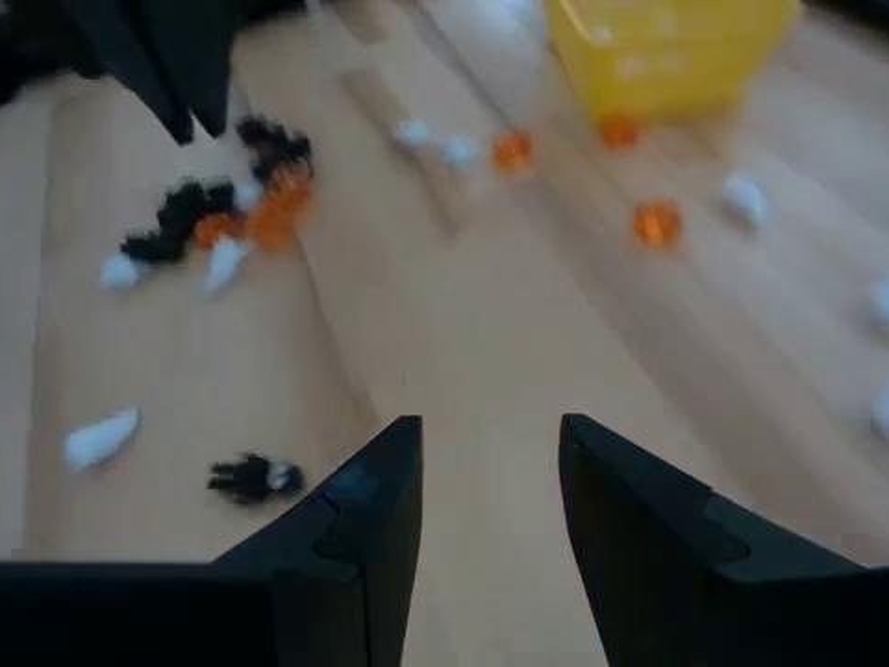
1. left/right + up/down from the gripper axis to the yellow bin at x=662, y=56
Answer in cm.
right by 11.0 cm; up by 8.3 cm
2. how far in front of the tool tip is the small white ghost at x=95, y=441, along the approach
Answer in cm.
11.7 cm
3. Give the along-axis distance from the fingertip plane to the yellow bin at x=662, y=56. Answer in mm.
252 mm
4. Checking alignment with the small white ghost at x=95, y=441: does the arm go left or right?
left
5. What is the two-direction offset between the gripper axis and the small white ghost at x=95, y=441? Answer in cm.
left by 14.9 cm; down by 7.1 cm
